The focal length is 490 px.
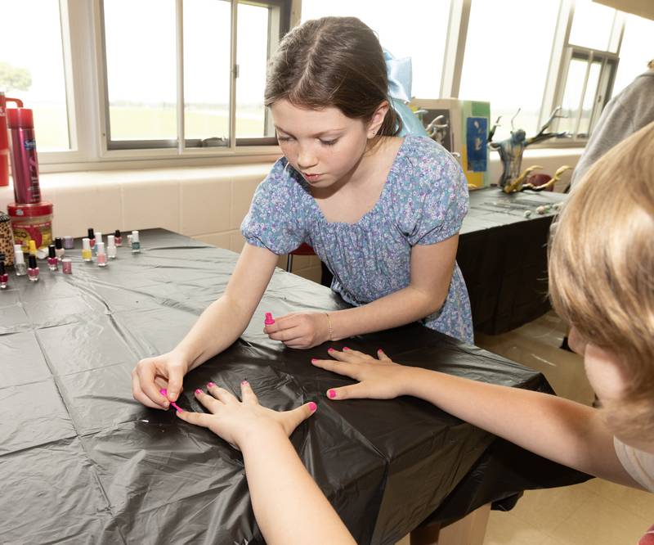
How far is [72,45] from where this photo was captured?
1.67 meters

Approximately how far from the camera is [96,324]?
0.90m

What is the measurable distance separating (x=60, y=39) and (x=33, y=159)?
0.66 metres

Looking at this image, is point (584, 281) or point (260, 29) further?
point (260, 29)

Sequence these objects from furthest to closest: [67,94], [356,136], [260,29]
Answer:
1. [260,29]
2. [67,94]
3. [356,136]

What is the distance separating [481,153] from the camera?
2.92 metres

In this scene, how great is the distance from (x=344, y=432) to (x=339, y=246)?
46 cm

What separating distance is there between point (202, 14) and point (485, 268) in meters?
1.55

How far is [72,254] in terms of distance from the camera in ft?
4.32

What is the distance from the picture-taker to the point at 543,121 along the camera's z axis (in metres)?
4.20

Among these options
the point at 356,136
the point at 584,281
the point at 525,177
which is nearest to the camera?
the point at 584,281

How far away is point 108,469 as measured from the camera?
1.77 feet

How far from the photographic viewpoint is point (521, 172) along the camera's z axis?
327 centimetres

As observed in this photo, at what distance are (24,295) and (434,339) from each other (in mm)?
838

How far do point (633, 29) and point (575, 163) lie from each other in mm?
1714

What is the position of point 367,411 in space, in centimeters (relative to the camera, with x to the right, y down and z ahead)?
(6, 19, 67)

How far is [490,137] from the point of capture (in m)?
2.93

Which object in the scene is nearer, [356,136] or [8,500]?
[8,500]

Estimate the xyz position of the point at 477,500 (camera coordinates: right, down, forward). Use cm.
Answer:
(25, 38, 81)

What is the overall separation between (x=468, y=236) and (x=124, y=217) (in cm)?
128

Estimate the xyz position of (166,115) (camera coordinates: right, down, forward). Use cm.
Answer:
(-66, -65, 203)

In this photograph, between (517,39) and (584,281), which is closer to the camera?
(584,281)

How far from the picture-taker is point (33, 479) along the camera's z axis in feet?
1.71
